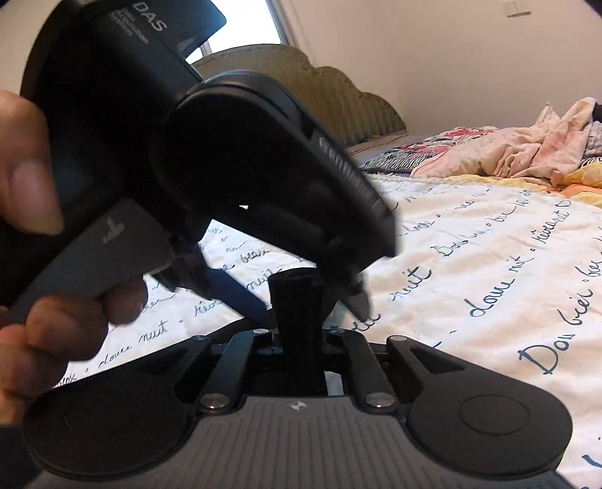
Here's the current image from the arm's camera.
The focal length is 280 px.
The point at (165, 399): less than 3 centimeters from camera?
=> No
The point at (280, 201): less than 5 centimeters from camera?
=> No
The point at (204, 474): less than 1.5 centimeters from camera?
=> No
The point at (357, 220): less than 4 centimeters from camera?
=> No
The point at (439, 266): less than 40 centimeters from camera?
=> Yes
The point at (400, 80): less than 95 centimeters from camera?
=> No
